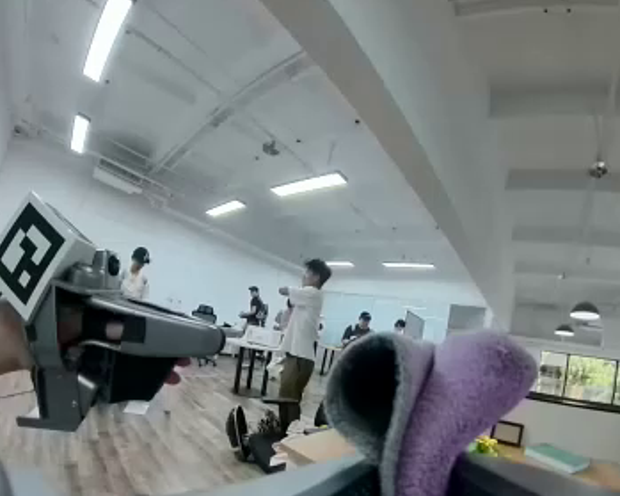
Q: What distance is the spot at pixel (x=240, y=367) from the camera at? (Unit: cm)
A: It's 379.6 cm away.
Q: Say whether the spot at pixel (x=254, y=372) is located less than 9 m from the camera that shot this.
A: yes
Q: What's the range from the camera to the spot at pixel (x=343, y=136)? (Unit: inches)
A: Roughly 140.6 in.
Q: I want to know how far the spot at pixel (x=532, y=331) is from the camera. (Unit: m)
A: About 4.559 m.
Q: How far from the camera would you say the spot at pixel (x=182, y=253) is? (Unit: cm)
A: The depth is 592.1 cm.
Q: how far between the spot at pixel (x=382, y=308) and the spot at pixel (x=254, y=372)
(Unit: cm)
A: About 308.7 cm.
